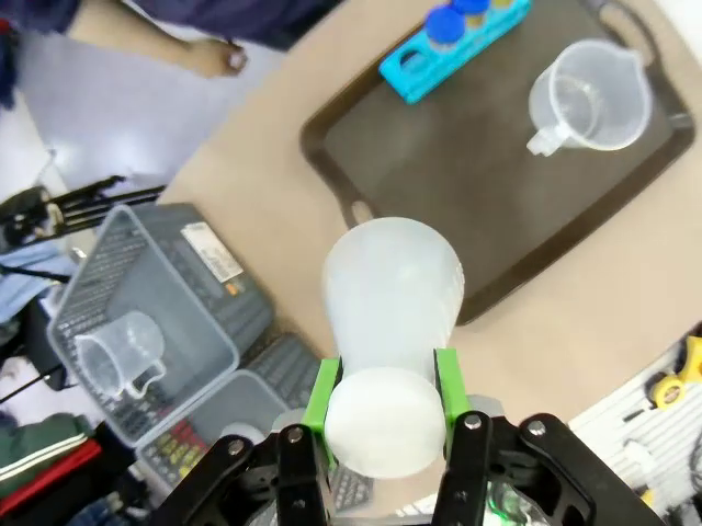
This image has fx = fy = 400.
What's the z-distance of the point at (144, 365) from the camera, in inches? Return JSON.
=> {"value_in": 20.4}
depth from camera for the point at (454, 281)
I need it in inches. Return JSON.
=> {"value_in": 8.2}
Of the point at (629, 270) and the point at (619, 34), is the latter farther from the camera? Return JSON.
=> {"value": false}
I want to know how far the point at (329, 372) is from the camera. I need it in inches. Return JSON.
=> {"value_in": 5.4}
From where this photo was taken, how far away is the point at (101, 459), in inches? Return JSON.
=> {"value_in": 45.3}
The point at (466, 141) — depth, in inches? Return JSON.
=> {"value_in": 15.9}
Please compute the straight-line distance between the point at (101, 459) and the point at (619, 34). I need it in inches. Return JSON.
=> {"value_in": 70.1}
